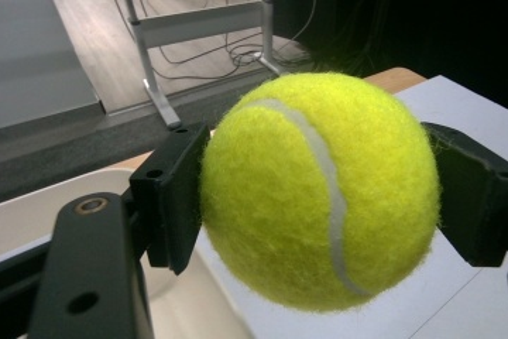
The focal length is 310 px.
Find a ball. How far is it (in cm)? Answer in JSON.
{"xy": [319, 191], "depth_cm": 7.2}
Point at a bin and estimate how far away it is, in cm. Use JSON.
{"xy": [38, 205], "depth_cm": 19.4}
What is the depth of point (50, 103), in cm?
149.6
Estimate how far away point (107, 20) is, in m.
2.604
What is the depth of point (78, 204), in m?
0.073
